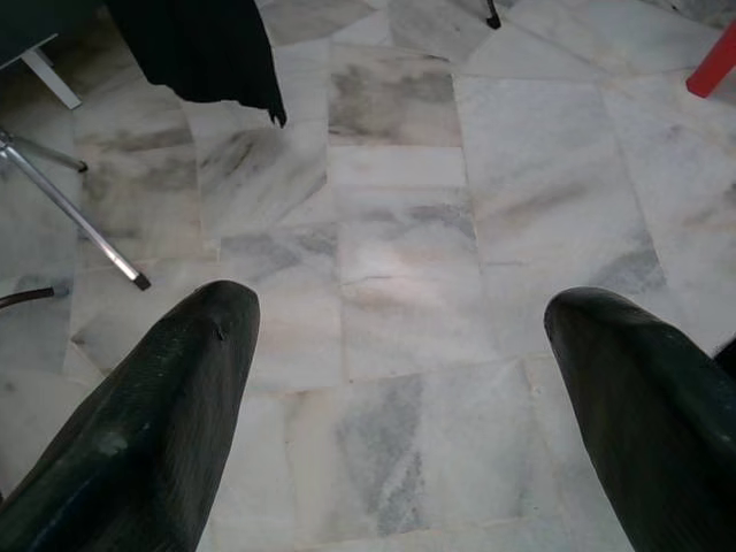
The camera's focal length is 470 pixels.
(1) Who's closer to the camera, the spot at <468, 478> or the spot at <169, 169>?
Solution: Depth-wise, of the spot at <468, 478> and the spot at <169, 169>, the nearer is the spot at <468, 478>.
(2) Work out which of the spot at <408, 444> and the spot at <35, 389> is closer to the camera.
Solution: The spot at <408, 444> and the spot at <35, 389> differ in depth, and the closer of them is the spot at <408, 444>.
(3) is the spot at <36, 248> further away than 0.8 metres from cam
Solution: yes
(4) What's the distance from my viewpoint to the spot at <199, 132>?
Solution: The estimated depth of the spot at <199, 132> from the camera is 1.091 metres.
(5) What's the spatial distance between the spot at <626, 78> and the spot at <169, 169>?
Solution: A string stretched from the spot at <626, 78> to the spot at <169, 169> would measure 1.026 metres.
